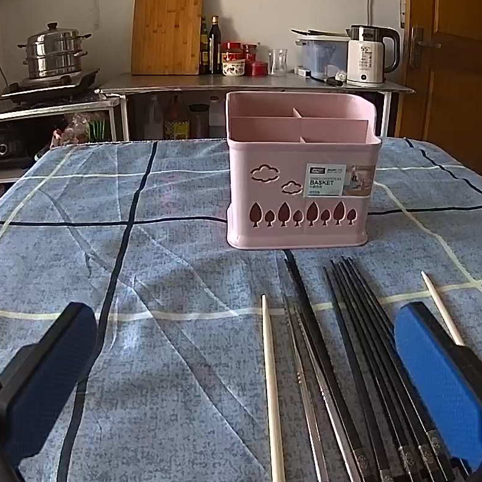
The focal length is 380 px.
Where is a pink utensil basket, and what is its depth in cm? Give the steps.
Pixel: (301, 152)
Opposite edges: (230, 170), (375, 169)
Size in pixels = √((375 − 230)² + (170 − 169)²) = 145 px
Physical size ≈ 13.9 cm
Distance from the camera = focal length × physical size ÷ size in pixels = 380 × 13.9 ÷ 145 = 36.4 cm
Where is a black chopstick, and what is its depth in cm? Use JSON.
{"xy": [382, 465], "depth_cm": 15.9}
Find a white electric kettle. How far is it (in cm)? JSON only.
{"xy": [365, 50], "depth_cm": 127.3}
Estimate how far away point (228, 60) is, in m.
1.56
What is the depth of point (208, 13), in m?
1.56
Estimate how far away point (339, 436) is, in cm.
18.1
